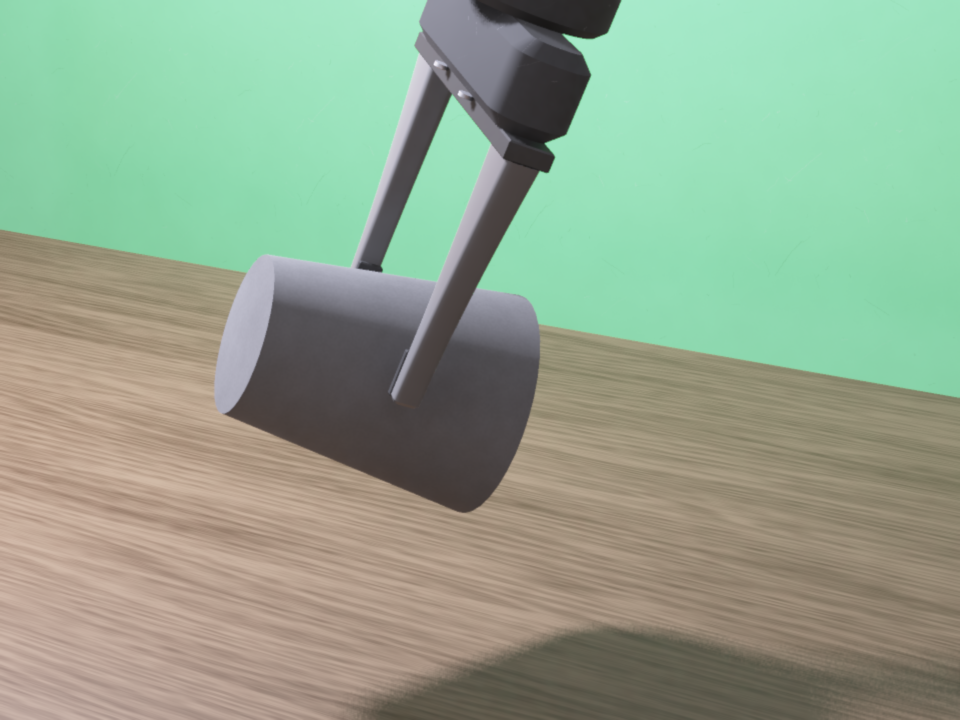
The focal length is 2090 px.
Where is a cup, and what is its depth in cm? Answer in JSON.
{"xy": [344, 363], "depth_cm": 64.4}
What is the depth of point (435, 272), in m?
1.275
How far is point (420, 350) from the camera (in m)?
0.626
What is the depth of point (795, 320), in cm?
114.8
